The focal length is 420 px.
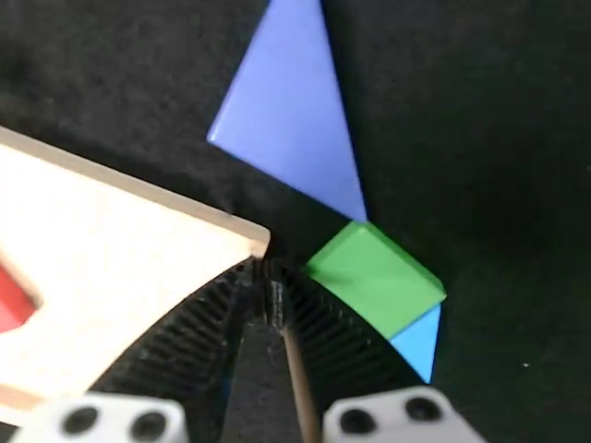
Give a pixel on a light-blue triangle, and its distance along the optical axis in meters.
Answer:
(421, 343), 0.141 meters

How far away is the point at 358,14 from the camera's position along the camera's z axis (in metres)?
0.10

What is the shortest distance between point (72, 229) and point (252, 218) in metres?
0.06

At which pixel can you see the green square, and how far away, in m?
(375, 277), 0.128 m

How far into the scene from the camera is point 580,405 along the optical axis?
163mm

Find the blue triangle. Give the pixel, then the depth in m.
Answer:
[291,121], 0.110 m

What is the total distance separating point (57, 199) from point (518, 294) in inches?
5.86

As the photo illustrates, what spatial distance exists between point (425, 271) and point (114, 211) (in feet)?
0.32

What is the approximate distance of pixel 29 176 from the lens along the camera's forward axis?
0.12 meters

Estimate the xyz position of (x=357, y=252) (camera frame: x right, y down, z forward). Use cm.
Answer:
(2.0, 1.1, 12.4)

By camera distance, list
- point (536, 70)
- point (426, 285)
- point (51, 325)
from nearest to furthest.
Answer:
point (536, 70), point (426, 285), point (51, 325)

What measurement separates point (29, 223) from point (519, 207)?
0.15 m

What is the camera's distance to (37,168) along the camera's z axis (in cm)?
11.8

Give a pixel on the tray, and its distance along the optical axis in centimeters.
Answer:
(138, 240), 13.6 centimeters

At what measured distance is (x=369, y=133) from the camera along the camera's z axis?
4.42 inches

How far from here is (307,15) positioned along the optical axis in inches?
3.84

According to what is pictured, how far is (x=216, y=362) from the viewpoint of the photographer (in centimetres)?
9.0

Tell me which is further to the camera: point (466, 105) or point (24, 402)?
point (24, 402)

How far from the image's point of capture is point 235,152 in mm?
114

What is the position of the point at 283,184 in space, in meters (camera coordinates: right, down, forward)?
(-0.002, -0.009, 0.122)

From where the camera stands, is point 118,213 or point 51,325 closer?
point 118,213
